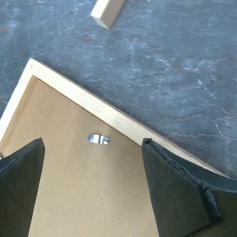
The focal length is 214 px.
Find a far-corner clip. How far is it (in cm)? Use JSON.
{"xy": [97, 139], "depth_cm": 21.2}
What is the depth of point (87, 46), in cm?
23.0
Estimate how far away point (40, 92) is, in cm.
24.1
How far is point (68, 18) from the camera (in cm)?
24.4
